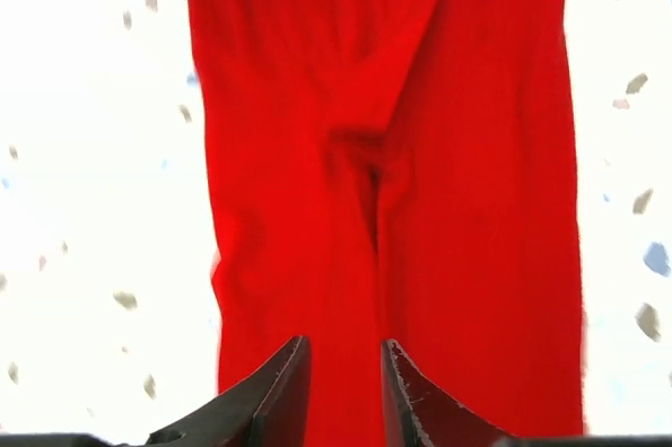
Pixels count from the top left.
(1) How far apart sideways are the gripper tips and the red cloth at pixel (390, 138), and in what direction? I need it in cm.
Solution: From here, 2.1 centimetres to the right.
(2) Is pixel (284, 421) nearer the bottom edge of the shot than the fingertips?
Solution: Yes.
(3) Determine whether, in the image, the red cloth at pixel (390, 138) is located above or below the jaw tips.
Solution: In the image, the red cloth at pixel (390, 138) is above the jaw tips.
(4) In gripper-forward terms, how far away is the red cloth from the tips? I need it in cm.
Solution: Approx. 14.3 centimetres.
